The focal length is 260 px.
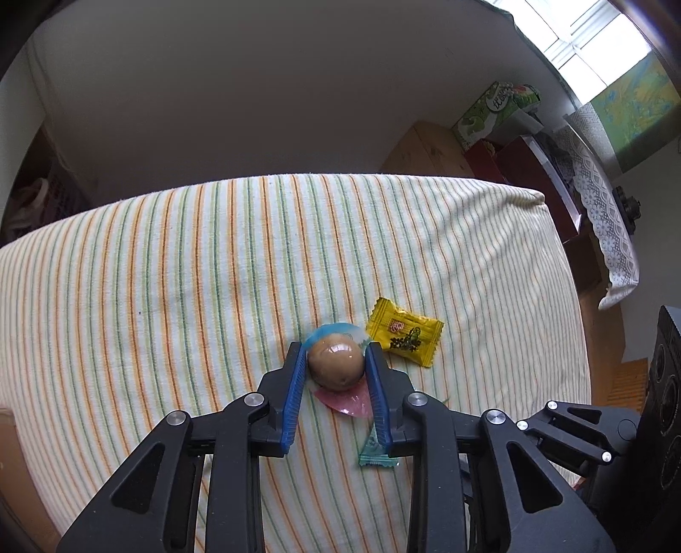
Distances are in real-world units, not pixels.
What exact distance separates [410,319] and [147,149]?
0.692 metres

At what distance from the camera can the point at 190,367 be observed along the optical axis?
4.19 inches

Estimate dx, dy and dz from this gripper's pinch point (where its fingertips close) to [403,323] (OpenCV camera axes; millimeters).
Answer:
(36, -13, 5)

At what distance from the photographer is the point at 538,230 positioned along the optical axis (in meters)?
0.233

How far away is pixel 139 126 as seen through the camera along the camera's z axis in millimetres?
384

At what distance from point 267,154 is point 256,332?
66.5 cm

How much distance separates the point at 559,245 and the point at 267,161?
0.713 meters

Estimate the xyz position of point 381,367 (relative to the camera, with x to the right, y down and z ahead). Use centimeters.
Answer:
(1.8, 3.4, 9.9)

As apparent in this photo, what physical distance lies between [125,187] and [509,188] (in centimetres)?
87.4

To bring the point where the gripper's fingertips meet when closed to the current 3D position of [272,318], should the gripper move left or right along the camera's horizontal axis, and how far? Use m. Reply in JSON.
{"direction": "left", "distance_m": 0.031}

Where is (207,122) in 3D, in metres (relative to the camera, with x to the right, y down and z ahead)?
(-0.293, -0.368, 0.465)

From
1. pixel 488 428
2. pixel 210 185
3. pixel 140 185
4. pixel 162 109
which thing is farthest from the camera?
pixel 140 185

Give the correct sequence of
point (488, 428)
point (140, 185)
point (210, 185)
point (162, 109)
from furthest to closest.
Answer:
point (140, 185) > point (162, 109) > point (210, 185) > point (488, 428)

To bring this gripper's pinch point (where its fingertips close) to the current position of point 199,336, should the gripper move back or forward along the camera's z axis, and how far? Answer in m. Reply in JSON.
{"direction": "back", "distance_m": 0.019}

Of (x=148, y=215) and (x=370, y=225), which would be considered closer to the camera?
(x=148, y=215)

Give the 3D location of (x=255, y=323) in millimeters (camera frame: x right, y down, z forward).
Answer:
(-39, 20, 123)

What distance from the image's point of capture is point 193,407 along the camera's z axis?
0.332 ft

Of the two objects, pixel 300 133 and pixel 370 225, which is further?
pixel 300 133

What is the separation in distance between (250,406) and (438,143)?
786mm

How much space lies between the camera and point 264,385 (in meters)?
0.089

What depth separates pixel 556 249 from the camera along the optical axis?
0.243m

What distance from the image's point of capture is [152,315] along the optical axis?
0.349 feet

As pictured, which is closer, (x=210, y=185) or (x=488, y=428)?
(x=488, y=428)

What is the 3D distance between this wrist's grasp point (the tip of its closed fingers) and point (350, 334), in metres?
0.012

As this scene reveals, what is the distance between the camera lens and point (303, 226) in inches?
5.67

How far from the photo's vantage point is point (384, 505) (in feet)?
0.372

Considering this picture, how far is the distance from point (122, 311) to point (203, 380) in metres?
0.056
